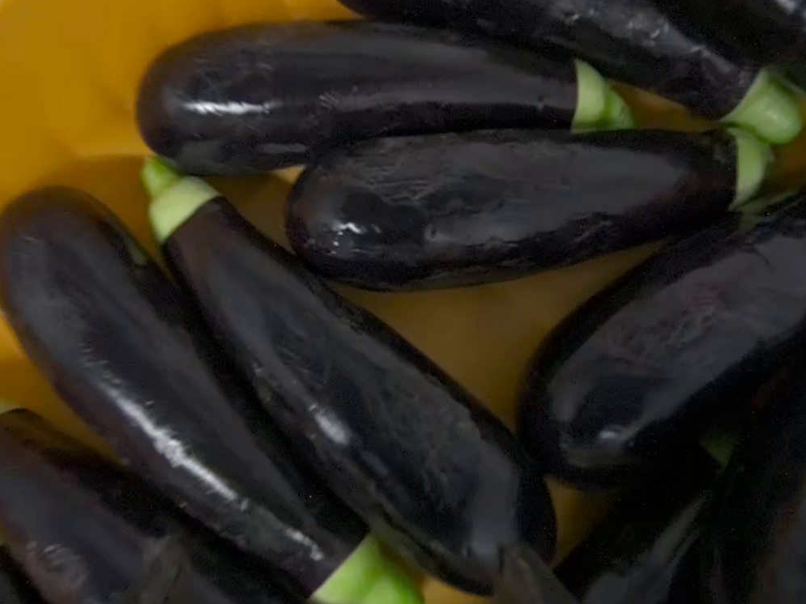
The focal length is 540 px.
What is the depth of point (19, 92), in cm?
15.2
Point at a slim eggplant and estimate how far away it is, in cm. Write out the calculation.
Location: (407, 445)
Opposite edges: (279, 426), (383, 323)
Apparent size = √((383 − 279)² + (426 − 323)²) = 146 px
Actual size ≈ 3.7 cm
Distance = focal length × actual size / apparent size = 540 × 3.7 / 146 = 13.7 cm
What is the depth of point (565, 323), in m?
0.150
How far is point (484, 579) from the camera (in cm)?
12.6
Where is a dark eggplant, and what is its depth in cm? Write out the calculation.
Location: (488, 206)
Opposite edges: (286, 221), (756, 189)
Apparent size = √((756 − 286)² + (221 − 189)²) = 471 px
Actual size ≈ 13.2 cm
Distance = focal length × actual size / apparent size = 540 × 13.2 / 471 = 15.1 cm
